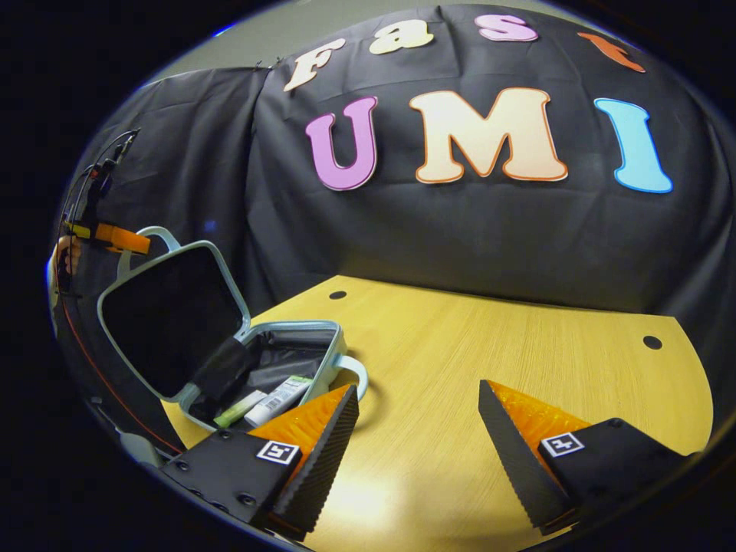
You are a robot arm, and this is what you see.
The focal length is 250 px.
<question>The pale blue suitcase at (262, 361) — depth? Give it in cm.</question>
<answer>44.8</answer>
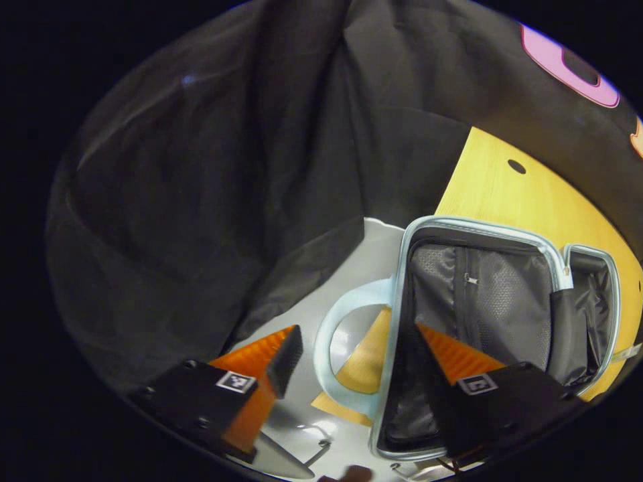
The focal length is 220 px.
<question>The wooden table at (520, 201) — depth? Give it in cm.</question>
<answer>26.5</answer>
